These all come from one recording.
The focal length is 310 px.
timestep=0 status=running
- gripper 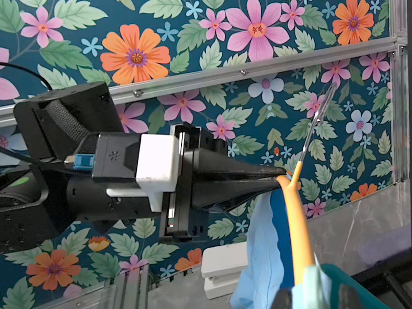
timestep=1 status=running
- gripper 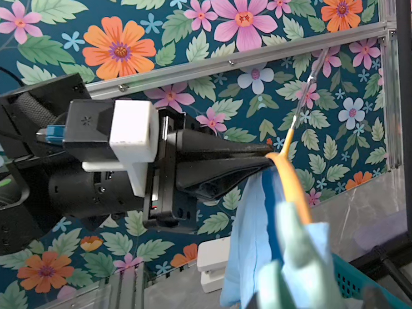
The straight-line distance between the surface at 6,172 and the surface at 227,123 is 18 inches.
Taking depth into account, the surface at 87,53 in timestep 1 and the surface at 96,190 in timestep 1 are 16 inches apart.
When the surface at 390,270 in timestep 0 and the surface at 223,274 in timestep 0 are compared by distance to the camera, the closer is the surface at 390,270 in timestep 0.
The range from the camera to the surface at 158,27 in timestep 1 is 26 inches.
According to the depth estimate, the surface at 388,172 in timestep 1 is 31 inches from the camera.
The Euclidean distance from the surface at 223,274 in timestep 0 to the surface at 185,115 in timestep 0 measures 13 inches.
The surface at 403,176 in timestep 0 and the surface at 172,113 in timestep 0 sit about 26 inches from each other.
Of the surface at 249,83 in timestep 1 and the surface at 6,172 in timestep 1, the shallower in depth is the surface at 6,172 in timestep 1.
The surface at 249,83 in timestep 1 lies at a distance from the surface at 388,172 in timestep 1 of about 19 inches.
